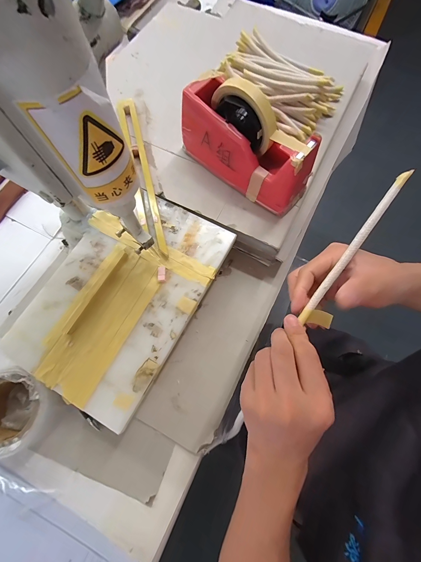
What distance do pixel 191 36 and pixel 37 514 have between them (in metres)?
0.827

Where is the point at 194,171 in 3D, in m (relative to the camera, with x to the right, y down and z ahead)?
(-0.025, -0.178, 0.401)

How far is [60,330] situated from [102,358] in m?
0.069

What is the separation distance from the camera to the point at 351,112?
1.567ft

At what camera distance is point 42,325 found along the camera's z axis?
32.5cm

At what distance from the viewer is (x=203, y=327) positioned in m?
0.386

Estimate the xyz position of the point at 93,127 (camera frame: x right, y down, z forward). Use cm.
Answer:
(-7.3, -9.6, 15.5)

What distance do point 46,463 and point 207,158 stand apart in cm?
48.0

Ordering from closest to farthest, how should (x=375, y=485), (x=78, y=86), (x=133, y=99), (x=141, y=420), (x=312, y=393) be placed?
(x=78, y=86) → (x=312, y=393) → (x=375, y=485) → (x=141, y=420) → (x=133, y=99)

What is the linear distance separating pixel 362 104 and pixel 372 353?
1.661 feet

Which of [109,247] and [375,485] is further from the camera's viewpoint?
[109,247]

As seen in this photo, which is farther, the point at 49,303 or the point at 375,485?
the point at 49,303

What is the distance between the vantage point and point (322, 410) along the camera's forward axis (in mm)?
192

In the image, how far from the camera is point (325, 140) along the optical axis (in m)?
0.433

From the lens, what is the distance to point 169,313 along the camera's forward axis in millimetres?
334

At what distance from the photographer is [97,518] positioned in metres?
0.311

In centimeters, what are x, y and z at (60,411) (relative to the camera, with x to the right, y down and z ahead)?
(-19.7, 17.1, 32.5)

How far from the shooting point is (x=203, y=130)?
345 millimetres

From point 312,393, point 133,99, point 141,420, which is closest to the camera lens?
point 312,393

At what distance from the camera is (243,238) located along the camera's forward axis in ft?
1.248

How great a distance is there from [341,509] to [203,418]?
0.582ft

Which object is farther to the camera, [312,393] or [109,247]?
[109,247]

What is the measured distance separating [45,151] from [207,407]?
34.2 centimetres
